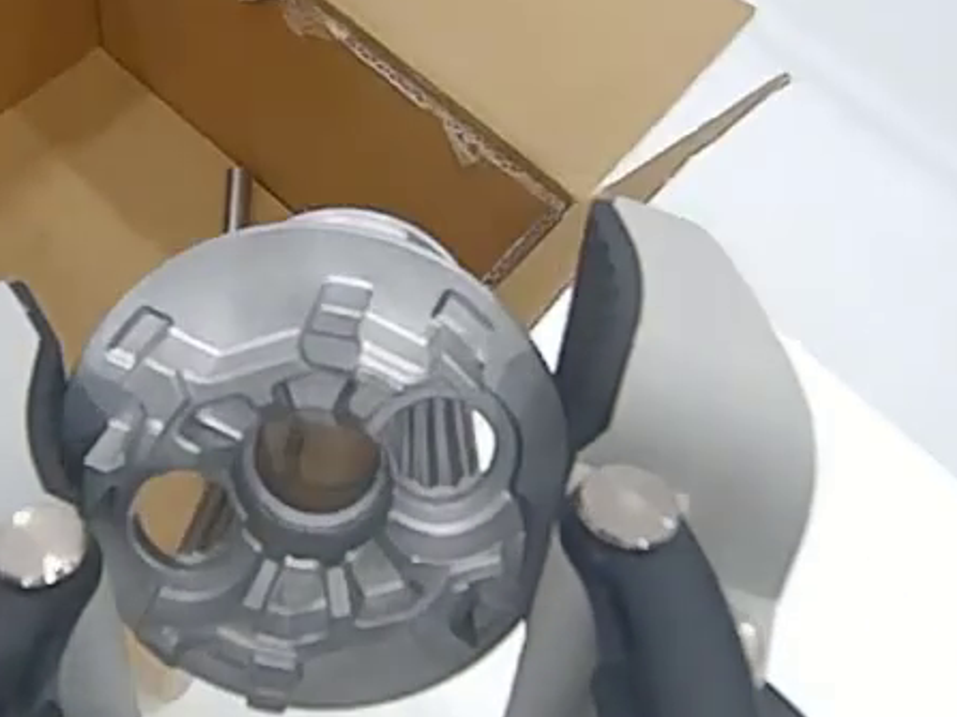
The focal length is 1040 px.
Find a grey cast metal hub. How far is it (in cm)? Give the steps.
Location: (365, 414)
Edge pixels: (260, 227), (385, 699)
Span in pixels = √((385 − 260)² + (699 − 227)²) = 488 px
True span ≈ 5.1 cm
Depth = focal length × true span / span in pixels = 1040 × 5.1 / 488 = 10.9 cm
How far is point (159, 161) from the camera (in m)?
0.577
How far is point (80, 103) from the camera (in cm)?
58.7
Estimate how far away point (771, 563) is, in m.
0.092
